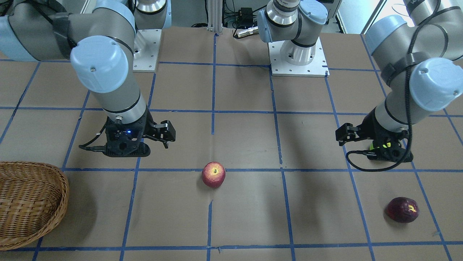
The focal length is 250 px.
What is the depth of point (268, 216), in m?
0.786
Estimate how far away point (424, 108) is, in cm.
42.2
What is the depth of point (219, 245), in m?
0.739
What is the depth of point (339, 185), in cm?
84.3
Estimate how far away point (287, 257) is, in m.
0.728
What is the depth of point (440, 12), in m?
0.482
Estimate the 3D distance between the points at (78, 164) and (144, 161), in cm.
21.5
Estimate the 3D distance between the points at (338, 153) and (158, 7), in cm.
82.4
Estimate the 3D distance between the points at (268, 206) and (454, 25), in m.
0.621
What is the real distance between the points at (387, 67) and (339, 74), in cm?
67.5
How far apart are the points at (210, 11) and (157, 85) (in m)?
0.405
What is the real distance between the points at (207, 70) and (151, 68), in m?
0.233
